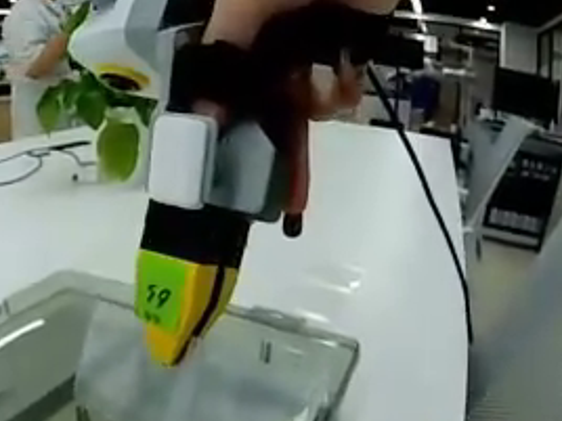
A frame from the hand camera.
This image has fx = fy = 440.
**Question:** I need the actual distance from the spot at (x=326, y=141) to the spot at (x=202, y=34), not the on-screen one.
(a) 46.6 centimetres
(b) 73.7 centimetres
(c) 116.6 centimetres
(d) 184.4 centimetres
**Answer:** (c) 116.6 centimetres

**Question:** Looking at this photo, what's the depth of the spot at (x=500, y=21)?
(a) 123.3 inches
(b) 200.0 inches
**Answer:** (b) 200.0 inches

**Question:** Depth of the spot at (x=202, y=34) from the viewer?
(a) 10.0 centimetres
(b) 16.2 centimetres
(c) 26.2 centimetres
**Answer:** (b) 16.2 centimetres

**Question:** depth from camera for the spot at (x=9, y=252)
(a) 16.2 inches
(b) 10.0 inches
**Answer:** (a) 16.2 inches

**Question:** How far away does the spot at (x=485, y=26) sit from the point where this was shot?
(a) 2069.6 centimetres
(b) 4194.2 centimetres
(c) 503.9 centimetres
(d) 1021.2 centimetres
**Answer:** (c) 503.9 centimetres

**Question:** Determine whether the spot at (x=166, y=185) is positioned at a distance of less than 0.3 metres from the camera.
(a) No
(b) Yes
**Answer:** (b) Yes

